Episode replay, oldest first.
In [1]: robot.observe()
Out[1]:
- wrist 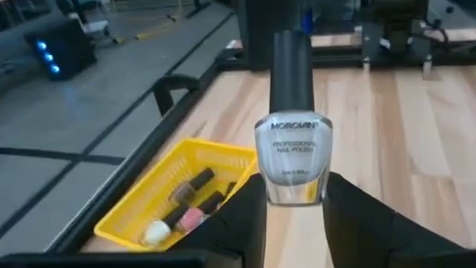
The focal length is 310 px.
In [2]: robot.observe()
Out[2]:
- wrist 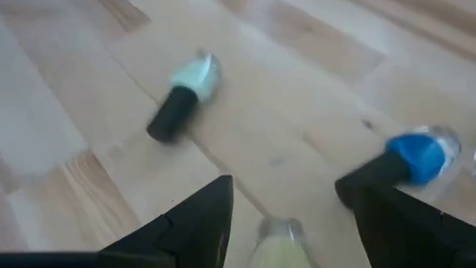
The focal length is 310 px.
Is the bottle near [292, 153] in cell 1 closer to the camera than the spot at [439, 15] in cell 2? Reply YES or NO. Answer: YES
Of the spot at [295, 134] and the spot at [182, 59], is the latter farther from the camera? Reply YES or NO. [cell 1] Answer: YES
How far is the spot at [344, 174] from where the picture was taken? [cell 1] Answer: 37.7 cm
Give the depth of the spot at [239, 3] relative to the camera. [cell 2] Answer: 25.8 cm
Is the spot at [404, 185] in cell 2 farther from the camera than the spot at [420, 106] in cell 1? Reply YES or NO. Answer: NO
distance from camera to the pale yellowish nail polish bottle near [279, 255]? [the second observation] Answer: 12.0 cm
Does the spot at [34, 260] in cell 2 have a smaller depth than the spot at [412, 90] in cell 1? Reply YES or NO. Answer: YES
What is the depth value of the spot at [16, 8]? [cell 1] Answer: 330.5 cm
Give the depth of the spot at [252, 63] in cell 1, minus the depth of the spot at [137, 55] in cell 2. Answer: -7.2 cm
